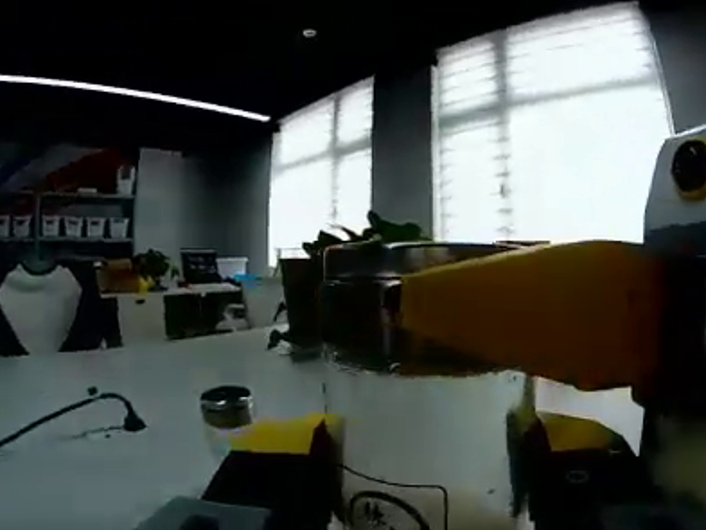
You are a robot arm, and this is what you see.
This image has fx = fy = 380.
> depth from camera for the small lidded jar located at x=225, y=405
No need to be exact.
0.32 metres
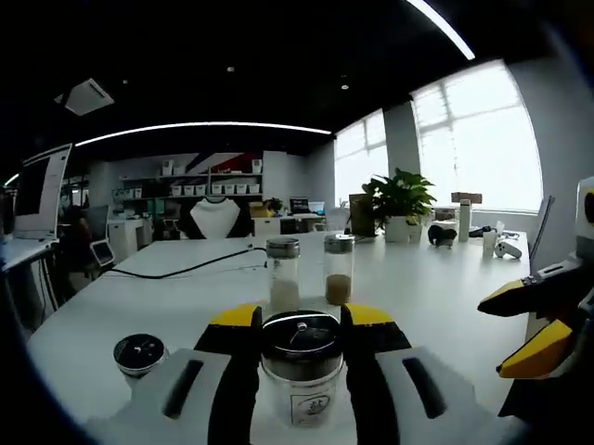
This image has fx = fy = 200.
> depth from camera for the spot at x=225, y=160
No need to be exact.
4.78 metres
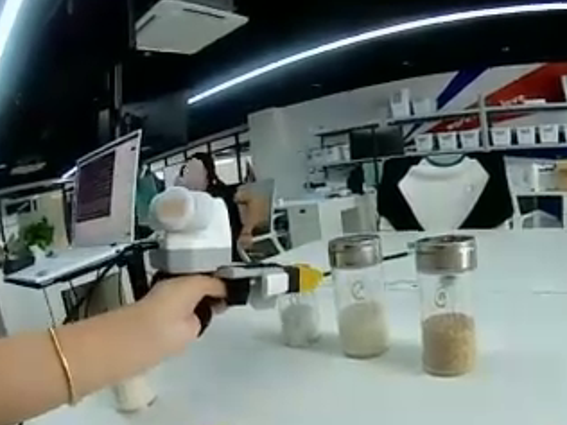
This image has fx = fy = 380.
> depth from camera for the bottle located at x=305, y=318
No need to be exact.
0.42 metres
